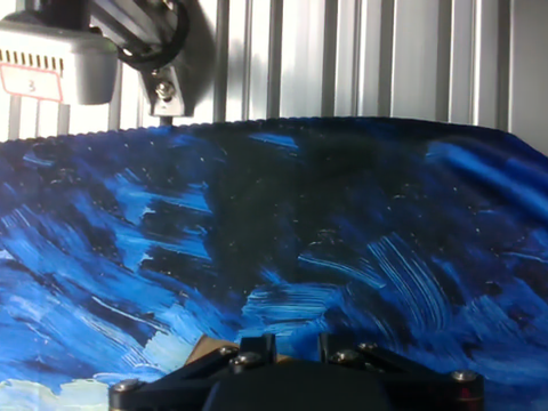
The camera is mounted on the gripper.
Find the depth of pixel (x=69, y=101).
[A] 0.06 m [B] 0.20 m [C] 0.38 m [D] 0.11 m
[B] 0.20 m
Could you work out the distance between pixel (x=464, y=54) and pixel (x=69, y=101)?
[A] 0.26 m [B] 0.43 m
[A] 0.26 m
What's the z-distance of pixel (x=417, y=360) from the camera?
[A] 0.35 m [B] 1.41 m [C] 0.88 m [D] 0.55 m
[A] 0.35 m
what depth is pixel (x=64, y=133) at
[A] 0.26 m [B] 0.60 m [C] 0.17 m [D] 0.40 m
[D] 0.40 m
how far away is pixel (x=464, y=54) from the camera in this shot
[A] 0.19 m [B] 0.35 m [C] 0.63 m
[B] 0.35 m
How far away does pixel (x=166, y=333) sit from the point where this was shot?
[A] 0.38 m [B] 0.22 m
[A] 0.38 m
